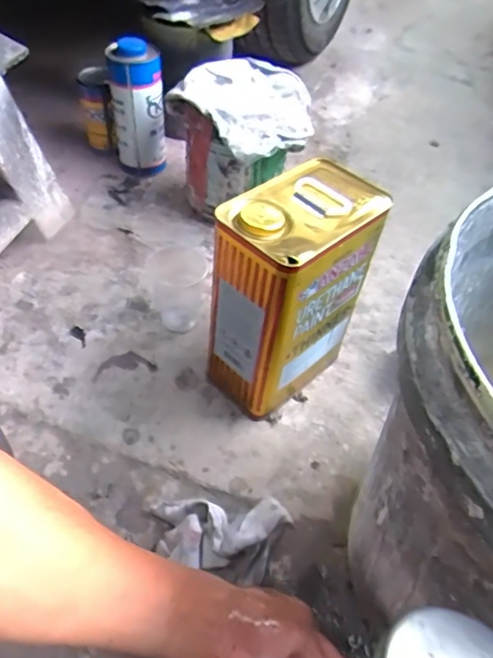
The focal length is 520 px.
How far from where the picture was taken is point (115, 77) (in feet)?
2.72

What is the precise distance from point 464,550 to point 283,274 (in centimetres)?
25.6

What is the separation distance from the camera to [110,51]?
823 mm

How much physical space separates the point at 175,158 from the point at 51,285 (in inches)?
15.14

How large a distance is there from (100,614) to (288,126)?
629 mm

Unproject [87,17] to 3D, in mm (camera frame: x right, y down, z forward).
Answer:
(-310, -608, 1016)

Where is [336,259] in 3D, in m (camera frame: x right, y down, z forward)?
(0.086, -0.066, 0.496)

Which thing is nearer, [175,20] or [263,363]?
[263,363]

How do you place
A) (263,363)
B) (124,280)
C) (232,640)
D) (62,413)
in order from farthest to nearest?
(124,280) → (62,413) → (263,363) → (232,640)

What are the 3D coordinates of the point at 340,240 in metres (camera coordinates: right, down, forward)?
(0.085, -0.080, 0.472)

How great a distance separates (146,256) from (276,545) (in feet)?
1.53

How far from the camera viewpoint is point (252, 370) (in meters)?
0.57

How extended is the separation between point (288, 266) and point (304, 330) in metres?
0.11

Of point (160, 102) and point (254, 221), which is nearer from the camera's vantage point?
point (254, 221)

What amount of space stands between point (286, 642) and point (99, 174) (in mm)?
803

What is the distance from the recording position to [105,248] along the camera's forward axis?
81.5cm

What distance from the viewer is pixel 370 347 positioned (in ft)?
2.33

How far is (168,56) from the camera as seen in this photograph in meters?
0.94

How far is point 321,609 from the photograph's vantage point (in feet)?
1.65

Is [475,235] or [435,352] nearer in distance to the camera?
[435,352]

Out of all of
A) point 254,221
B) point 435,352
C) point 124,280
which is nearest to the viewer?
point 435,352

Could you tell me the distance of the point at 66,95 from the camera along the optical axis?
1170 mm

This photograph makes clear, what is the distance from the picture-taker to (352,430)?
2.063ft
